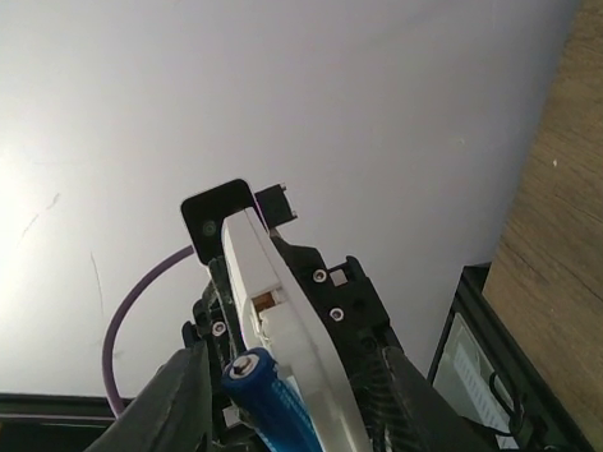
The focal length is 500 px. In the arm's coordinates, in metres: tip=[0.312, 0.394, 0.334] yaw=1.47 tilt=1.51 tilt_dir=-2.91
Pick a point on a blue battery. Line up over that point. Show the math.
Blue battery: pixel (281, 419)
Where the gripper would land: (311, 376)
Offset right in the picture: about -0.003 m
Offset up in the picture: about -0.007 m
Picture right, in the arm's axes = (cos(yaw), sin(yaw)) = (cos(1.47), sin(1.47)) = (0.101, 0.995)
Picture up, in the arm's axes = (-sin(yaw), cos(yaw)) = (-0.995, 0.101)
Move = offset right * picture right + offset up * picture up = -0.003 * (0.101, 0.995) + (-0.007) * (-0.995, 0.101) = (0.007, -0.004) m
Goal = tip + move = (0.312, 0.394) + (0.007, -0.004) = (0.319, 0.390) m
Length of the move = sqrt(0.007^2 + (-0.004)^2) = 0.008 m
Already lined up (within 0.02 m)? 0.008 < 0.02, so yes
